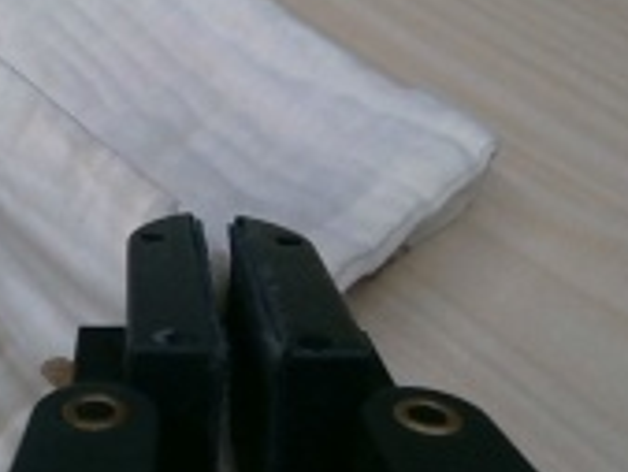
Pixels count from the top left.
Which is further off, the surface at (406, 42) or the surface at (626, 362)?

The surface at (406, 42)

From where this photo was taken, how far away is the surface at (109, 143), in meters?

Roughly 0.173 m

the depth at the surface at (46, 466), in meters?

Roughly 0.060 m

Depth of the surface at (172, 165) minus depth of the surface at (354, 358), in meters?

Roughly 0.097 m

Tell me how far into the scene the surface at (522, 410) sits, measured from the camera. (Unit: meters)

Roughly 0.167 m

